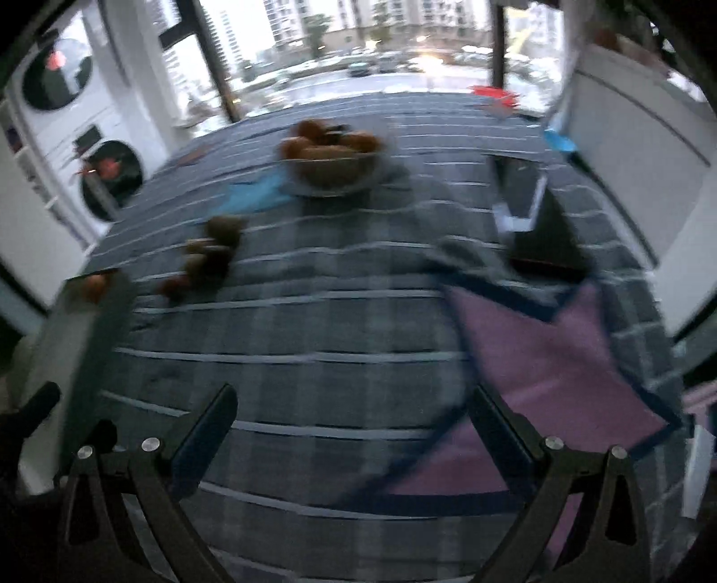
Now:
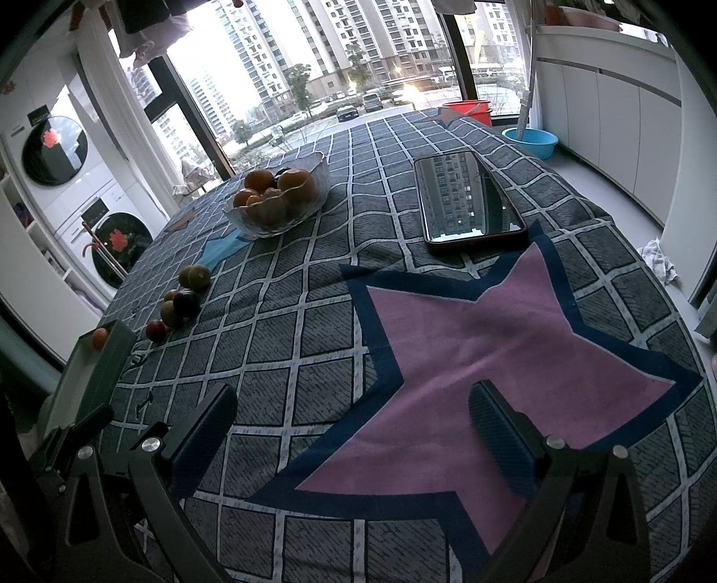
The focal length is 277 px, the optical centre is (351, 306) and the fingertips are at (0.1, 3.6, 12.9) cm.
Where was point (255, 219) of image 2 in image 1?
[308, 175]
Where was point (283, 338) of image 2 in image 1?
[361, 327]
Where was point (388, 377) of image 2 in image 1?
[476, 386]
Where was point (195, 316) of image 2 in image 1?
[224, 276]
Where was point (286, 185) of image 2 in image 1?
[355, 147]
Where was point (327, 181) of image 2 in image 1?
[390, 151]
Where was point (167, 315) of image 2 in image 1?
[194, 271]
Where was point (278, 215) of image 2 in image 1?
[338, 177]
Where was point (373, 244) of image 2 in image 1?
[455, 240]
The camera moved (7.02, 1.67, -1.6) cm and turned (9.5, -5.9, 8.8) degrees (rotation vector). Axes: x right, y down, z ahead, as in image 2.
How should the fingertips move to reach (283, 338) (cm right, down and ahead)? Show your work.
In image 1: (361, 327)
Lens distortion: small
Without the rotation = (361, 327) rotated by (-9.5, 5.9, -8.8) degrees = (397, 370)
Disparity in x = 397 - 283 = 114 px
Pixels from centre = 397 - 351 = 46 px
Depth = (focal length * move right - pixels from centre * move ahead) / disparity = (277 * 7.02 - 46 * (-1.6)) / 114 = (1944.54 - (-73.6)) / 114 = 2018.14 / 114 = 17.7 cm
Right of the camera = (x - centre x) * depth / focal length = (283 - 351) * 17.7 / 277 = -4.3 cm
Down from the camera = (y - centre y) * depth / focal length = (338 - 306) * 17.7 / 277 = 2.0 cm
From the fingertips = (right, down, depth) - fingertips = (-4.3, 2.0, 17.7) - (0.1, 3.6, 12.9) = (-4.4, -1.6, 4.8) cm
If I closed now, would that point be between the fingertips? no
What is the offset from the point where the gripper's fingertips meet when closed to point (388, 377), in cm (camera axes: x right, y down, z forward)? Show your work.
In image 1: (476, 386)
Lens distortion: too large to triangulate
Depth: about 13.4 cm
Right of the camera = (x - centre x) * depth / focal length = (388 - 351) * 13.4 / 277 = 1.8 cm
Down from the camera = (y - centre y) * depth / focal length = (377 - 306) * 13.4 / 277 = 3.4 cm
From the fingertips = (right, down, depth) - fingertips = (1.8, 3.4, 13.4) - (0.1, 3.6, 12.9) = (1.7, -0.2, 0.5) cm
If I closed now, would that point be between the fingertips? yes
